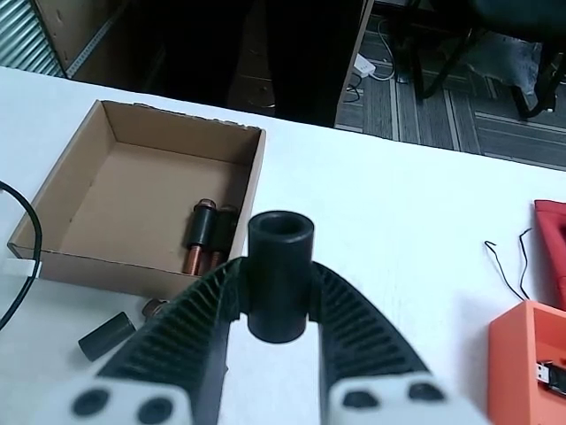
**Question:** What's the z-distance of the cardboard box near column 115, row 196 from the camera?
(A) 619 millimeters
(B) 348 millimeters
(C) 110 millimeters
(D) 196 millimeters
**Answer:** (B) 348 millimeters

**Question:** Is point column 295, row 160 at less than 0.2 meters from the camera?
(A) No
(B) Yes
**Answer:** (A) No

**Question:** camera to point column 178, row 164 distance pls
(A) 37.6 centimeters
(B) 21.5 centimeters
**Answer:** (A) 37.6 centimeters

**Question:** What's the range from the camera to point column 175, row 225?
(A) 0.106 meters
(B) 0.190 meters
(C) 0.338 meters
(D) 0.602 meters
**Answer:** (C) 0.338 meters

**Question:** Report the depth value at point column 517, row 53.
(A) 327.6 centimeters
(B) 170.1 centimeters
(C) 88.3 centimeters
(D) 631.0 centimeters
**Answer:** (B) 170.1 centimeters

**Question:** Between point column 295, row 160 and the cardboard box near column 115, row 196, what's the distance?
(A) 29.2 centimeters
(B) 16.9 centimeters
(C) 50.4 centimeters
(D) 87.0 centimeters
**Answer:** (B) 16.9 centimeters

